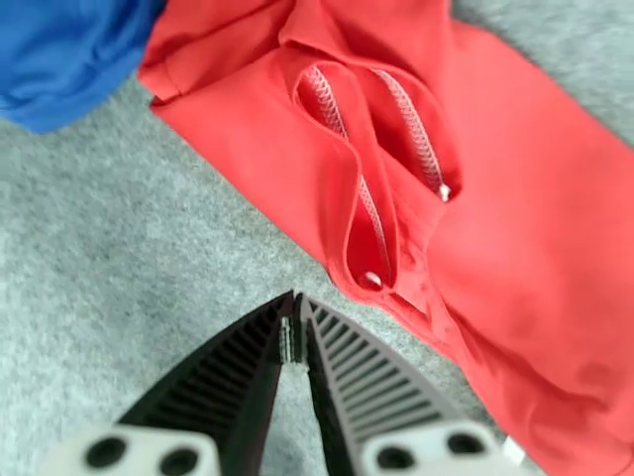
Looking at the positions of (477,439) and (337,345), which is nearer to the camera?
(477,439)

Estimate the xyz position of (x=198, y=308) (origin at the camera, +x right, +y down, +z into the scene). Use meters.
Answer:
(-0.055, 0.037, 0.224)

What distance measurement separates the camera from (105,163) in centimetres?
19.8

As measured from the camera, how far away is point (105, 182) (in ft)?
0.66

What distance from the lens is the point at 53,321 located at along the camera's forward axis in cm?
22.6

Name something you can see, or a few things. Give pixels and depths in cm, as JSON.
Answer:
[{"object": "collar", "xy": [331, 183], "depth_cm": 18.4}]

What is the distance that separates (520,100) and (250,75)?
4.39 inches

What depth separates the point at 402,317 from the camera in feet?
0.71

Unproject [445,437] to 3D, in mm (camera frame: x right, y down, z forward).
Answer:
(23, 34, 76)

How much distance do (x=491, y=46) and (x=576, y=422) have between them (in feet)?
0.62

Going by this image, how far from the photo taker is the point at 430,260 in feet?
0.69

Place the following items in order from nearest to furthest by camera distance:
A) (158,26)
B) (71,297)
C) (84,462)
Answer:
(84,462) → (158,26) → (71,297)

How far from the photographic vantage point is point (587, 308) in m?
0.22

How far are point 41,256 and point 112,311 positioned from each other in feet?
0.14

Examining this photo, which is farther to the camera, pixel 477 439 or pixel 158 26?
pixel 158 26

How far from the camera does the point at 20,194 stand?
0.20 m

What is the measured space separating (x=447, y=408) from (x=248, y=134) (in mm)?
128

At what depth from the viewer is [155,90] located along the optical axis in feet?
0.56
